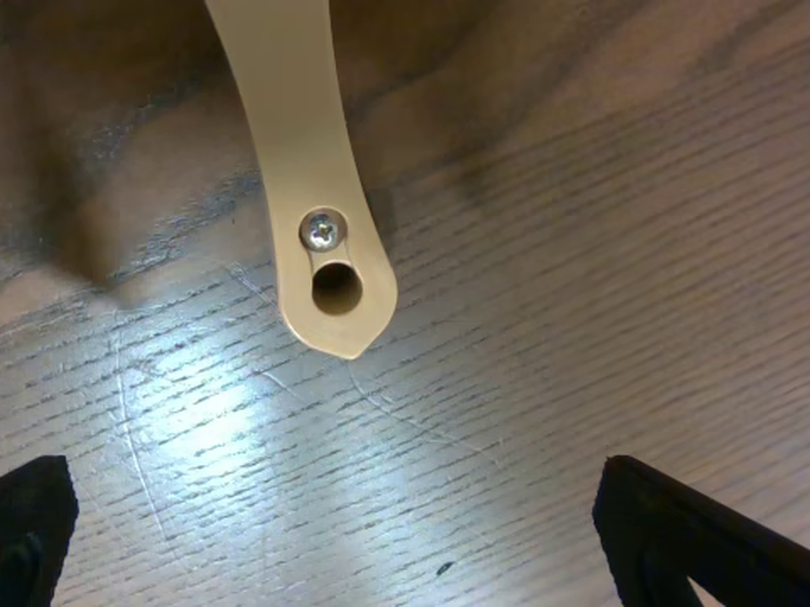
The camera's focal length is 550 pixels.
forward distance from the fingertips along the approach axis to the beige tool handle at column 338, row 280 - 35 mm.
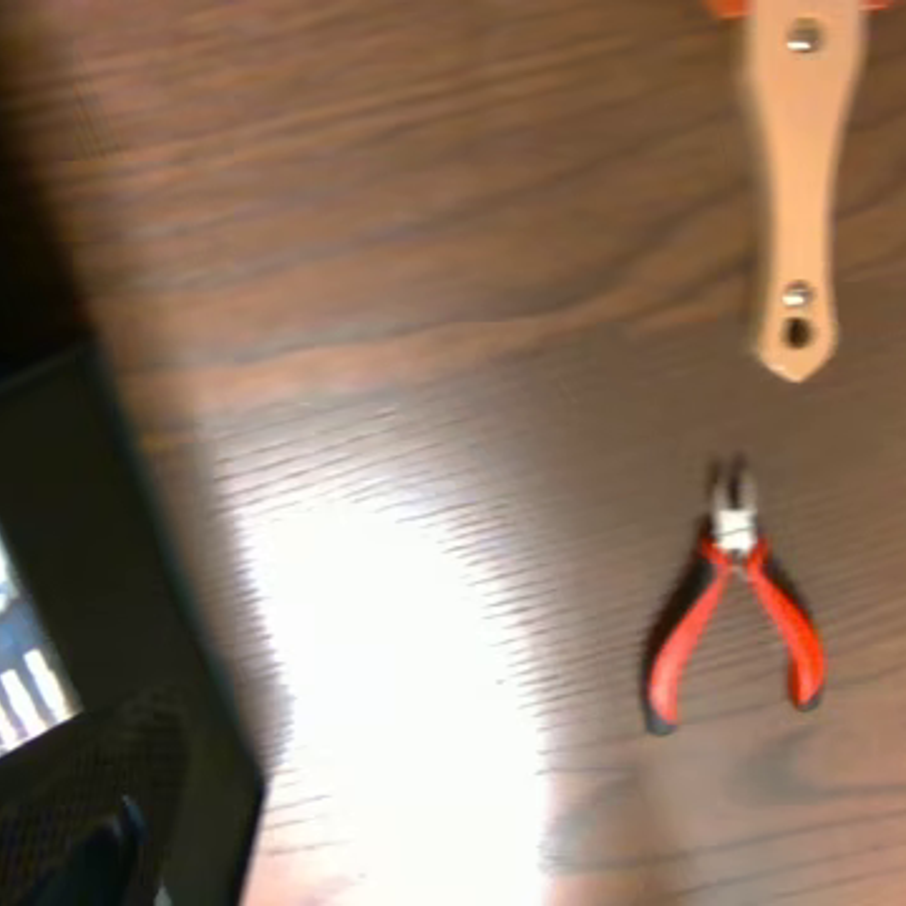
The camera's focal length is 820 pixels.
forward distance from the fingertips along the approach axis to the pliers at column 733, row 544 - 183 mm.
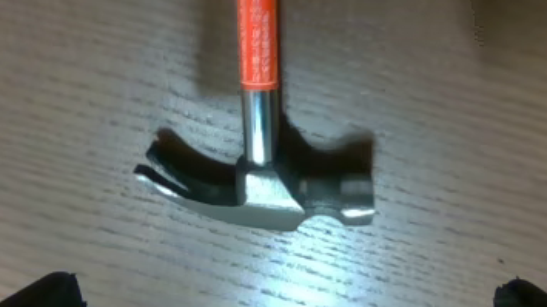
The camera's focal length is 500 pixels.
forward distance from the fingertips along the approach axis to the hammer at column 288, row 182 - 45 mm.
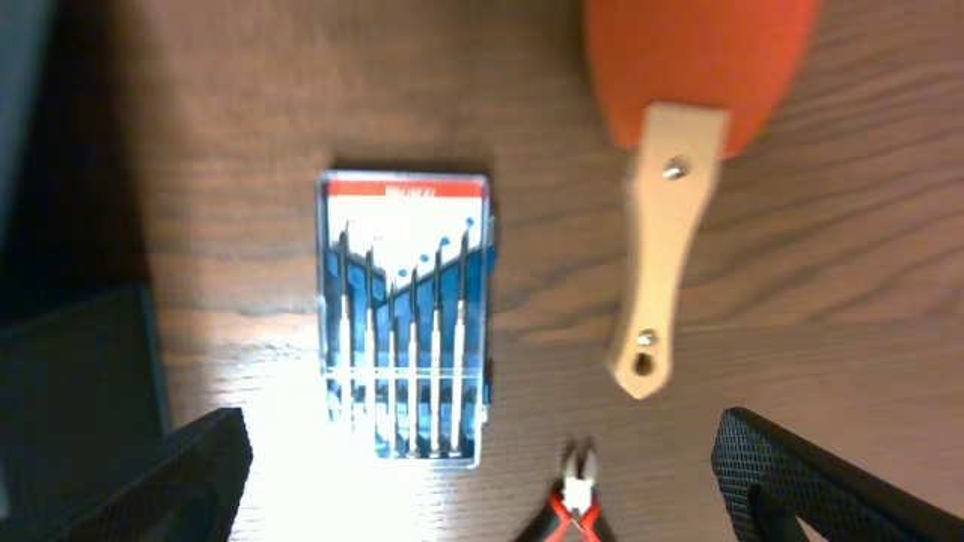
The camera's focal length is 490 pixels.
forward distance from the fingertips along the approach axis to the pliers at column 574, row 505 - 102 mm.
